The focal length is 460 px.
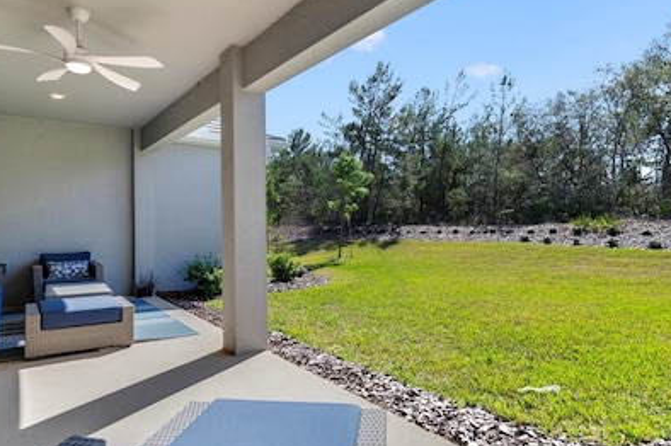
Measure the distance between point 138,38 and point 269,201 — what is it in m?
7.68

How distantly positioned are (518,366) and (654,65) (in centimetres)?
348

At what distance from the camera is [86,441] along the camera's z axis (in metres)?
1.71

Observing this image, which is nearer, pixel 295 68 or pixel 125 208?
pixel 295 68

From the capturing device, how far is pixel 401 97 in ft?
41.9

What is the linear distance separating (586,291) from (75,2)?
6055 millimetres

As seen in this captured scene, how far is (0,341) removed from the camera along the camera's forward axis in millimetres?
5354

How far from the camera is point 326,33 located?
139 inches

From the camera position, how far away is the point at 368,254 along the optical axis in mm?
10395

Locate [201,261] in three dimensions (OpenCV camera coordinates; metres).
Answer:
(-2.55, 0.75, 8.98)

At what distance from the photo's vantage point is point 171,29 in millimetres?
4430

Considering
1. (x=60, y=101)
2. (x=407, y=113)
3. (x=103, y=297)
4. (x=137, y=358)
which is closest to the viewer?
(x=137, y=358)

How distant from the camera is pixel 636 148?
15.6 ft

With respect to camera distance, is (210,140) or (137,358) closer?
(137,358)

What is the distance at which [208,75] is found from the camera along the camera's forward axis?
5697 millimetres

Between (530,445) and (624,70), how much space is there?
469 cm

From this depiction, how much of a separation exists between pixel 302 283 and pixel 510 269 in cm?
403

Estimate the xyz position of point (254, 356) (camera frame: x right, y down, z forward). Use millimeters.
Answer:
(-798, 1349, 4623)

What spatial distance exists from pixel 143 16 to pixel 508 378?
4446 millimetres

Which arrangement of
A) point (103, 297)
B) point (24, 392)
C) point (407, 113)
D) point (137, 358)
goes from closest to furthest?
point (24, 392) → point (137, 358) → point (103, 297) → point (407, 113)

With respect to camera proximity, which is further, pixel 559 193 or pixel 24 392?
pixel 559 193

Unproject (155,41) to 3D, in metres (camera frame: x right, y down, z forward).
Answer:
(-1.77, -1.80, 4.70)

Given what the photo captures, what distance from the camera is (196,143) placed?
8998 mm
